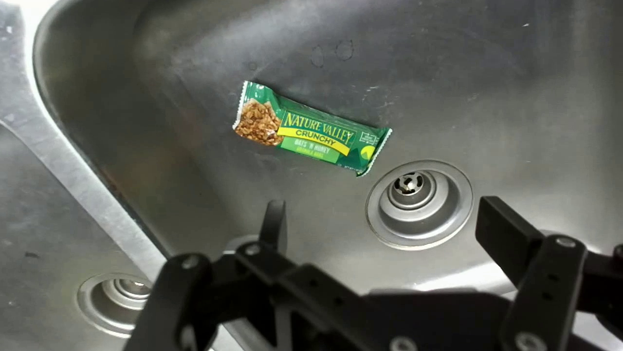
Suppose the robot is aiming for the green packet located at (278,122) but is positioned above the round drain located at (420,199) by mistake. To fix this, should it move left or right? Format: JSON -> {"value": "left"}
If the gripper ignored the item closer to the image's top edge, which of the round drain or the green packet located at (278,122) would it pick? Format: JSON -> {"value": "the round drain"}
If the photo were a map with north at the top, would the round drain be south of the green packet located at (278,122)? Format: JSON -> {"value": "yes"}
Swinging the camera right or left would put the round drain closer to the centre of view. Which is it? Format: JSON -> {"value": "right"}
